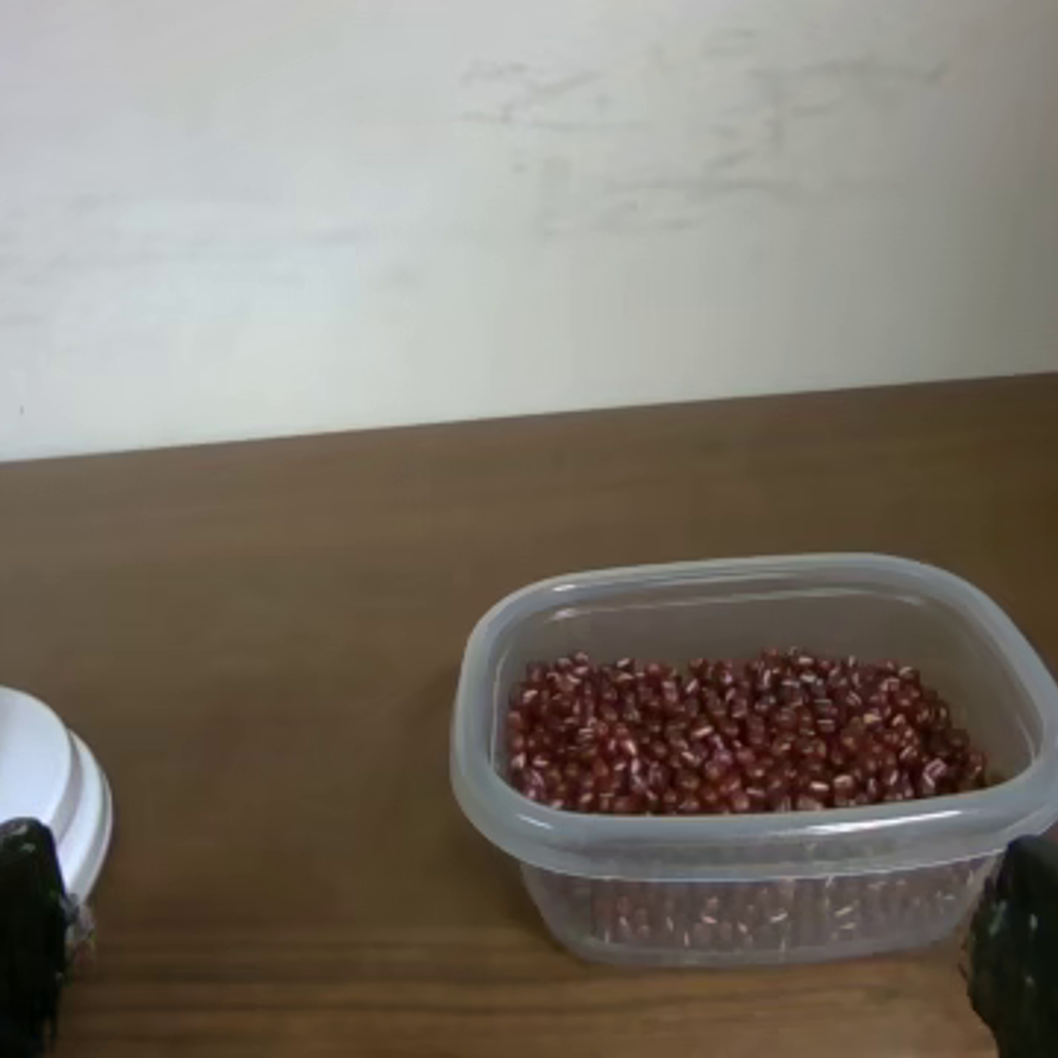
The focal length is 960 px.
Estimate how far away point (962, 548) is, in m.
0.447
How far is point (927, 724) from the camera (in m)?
0.285
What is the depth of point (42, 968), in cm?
8.9
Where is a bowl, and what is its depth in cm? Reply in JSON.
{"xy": [794, 886], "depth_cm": 23.5}
